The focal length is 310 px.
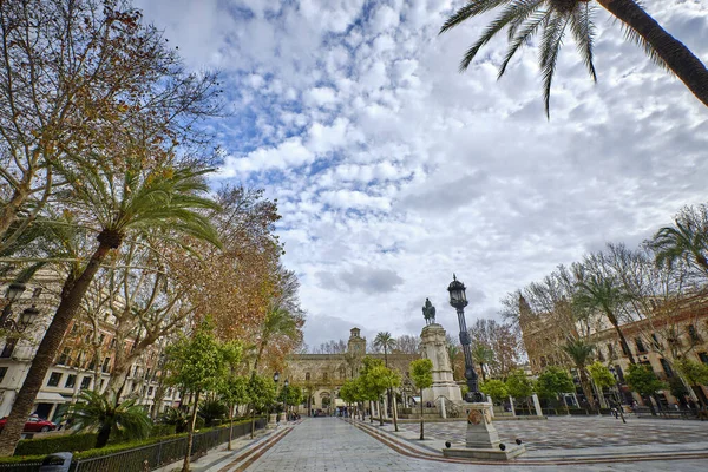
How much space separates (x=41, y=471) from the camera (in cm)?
515

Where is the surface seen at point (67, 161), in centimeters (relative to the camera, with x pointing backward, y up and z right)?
(-848, 207, -791)

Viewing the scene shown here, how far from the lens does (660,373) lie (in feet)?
110

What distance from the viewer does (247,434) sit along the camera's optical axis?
21172 millimetres

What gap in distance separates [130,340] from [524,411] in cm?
4925

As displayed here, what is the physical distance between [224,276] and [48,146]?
6104 millimetres

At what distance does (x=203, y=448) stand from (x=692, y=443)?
59.2 ft

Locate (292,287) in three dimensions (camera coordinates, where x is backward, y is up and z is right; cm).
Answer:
(-2536, -425, -513)

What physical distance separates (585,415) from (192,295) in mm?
37723

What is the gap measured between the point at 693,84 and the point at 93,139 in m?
11.6

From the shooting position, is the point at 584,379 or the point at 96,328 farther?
the point at 584,379

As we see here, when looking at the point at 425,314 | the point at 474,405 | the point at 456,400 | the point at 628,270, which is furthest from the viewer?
the point at 425,314

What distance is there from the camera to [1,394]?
26.3 meters

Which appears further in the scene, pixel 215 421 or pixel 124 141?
pixel 215 421

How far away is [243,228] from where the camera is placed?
13.9 meters

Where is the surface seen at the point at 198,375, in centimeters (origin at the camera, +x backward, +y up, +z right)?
(-992, -453, -502)

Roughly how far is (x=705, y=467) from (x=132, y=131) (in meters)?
15.8

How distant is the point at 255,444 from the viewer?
16.4m

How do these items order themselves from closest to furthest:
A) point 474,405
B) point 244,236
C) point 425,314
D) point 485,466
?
1. point 485,466
2. point 474,405
3. point 244,236
4. point 425,314

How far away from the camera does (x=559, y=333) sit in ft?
112

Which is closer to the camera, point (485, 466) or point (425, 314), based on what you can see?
point (485, 466)

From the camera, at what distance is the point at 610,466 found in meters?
7.82

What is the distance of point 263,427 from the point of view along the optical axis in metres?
26.8
